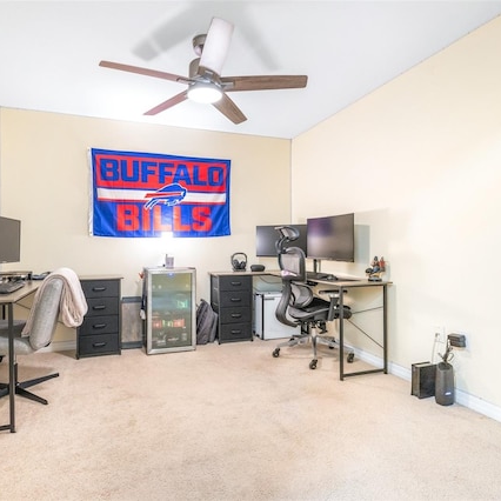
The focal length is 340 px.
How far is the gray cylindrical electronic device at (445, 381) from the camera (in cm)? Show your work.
Opposite edges: (445, 361), (445, 406)
Physical size ≈ 32.2 cm
Apparent size = 406 − 361 = 45 px
Depth = focal length × physical size ÷ apparent size = 340 × 32.2 ÷ 45 = 243.3 cm
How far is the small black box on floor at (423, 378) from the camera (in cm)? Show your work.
Opposite edges: (423, 362), (423, 398)
Physical size ≈ 27.9 cm
Apparent size = 398 − 362 = 36 px
Depth = focal length × physical size ÷ apparent size = 340 × 27.9 ÷ 36 = 263.5 cm
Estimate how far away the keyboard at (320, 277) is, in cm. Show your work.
Opposite edges: (306, 276), (338, 278)
Physical size ≈ 33.2 cm
Apparent size = √((338 − 306)² + (278 − 276)²) = 32 px
Depth = focal length × physical size ÷ apparent size = 340 × 33.2 ÷ 32 = 352.8 cm
